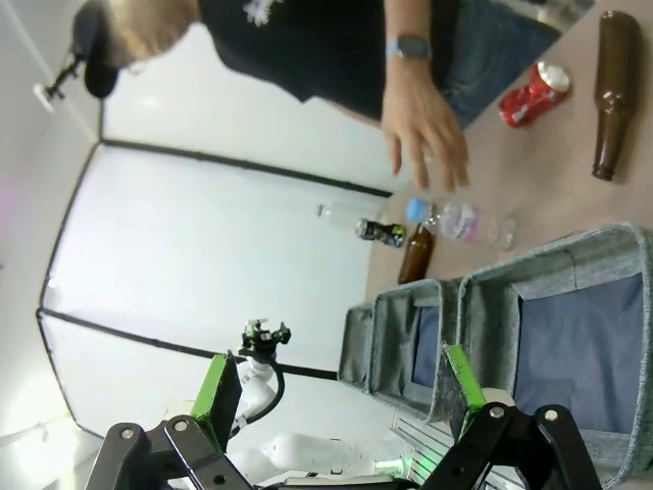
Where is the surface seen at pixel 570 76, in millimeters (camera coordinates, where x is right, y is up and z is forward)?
(341, 246, 397)

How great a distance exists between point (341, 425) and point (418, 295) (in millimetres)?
1063

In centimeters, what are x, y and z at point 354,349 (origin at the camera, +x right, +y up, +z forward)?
(8.1, -28.8, 107.4)

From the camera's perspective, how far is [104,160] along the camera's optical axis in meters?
1.584

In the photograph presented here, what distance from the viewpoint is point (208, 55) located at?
1.249 m

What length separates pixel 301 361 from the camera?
1.500 metres

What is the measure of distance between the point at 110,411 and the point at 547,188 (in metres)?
2.040

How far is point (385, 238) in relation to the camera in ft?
3.237

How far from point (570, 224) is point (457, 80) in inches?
16.82

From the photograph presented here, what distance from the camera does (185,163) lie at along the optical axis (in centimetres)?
164.8

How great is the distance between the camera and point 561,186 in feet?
1.356

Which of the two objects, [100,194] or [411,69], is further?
[100,194]

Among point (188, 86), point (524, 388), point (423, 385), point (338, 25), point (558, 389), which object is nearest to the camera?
point (558, 389)

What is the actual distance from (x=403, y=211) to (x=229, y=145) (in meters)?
0.991

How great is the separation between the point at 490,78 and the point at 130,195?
1559mm

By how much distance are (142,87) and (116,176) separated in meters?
0.452

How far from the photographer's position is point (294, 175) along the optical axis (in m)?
1.719

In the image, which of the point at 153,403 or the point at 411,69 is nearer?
the point at 411,69

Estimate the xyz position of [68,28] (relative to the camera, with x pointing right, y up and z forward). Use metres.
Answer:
(-1.441, 1.252, 1.422)

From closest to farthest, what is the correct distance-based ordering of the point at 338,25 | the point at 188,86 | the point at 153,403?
1. the point at 338,25
2. the point at 188,86
3. the point at 153,403

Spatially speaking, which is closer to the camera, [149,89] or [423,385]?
[423,385]

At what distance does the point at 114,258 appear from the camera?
1477 millimetres

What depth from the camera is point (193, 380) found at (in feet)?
4.855
